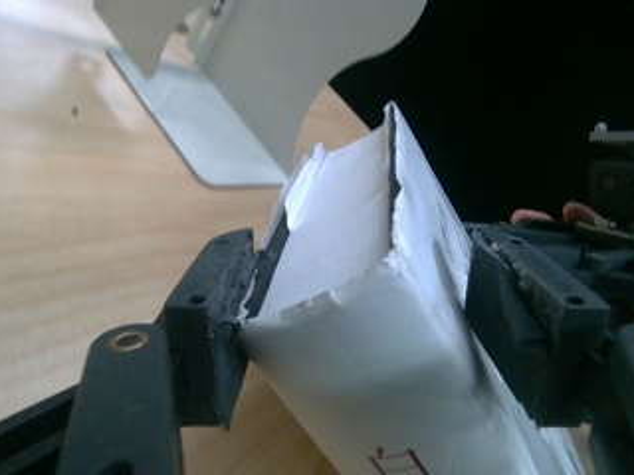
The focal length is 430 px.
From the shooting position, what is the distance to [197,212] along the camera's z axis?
0.234 metres

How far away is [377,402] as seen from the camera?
0.085 metres

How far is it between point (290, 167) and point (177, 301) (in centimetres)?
25.7

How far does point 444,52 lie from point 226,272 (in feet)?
4.008

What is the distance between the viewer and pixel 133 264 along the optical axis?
0.604 ft

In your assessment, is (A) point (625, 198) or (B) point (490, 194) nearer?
(A) point (625, 198)

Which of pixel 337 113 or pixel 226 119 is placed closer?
pixel 226 119

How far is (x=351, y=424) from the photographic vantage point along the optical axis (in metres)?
0.089

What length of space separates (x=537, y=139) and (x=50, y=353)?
1.145m

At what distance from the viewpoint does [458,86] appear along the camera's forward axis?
1.130m

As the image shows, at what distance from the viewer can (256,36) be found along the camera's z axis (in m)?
0.319

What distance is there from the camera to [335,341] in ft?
0.258

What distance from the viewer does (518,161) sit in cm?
108.1

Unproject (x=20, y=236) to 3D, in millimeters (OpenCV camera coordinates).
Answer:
(-111, 0, 160)

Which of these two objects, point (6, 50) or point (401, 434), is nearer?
point (401, 434)

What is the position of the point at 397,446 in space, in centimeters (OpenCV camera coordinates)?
(1.7, 4.4, 9.0)

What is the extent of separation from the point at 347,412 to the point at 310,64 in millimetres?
261
